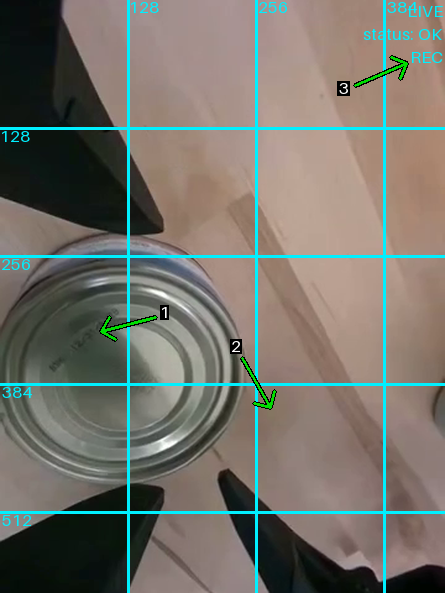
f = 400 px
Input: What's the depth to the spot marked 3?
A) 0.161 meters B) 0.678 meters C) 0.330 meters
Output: A
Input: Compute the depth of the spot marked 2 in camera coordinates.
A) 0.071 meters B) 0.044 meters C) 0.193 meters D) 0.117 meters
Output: C
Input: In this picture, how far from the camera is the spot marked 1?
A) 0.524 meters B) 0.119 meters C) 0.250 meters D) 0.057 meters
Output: B
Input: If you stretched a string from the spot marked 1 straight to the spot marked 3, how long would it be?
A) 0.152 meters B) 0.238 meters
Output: A
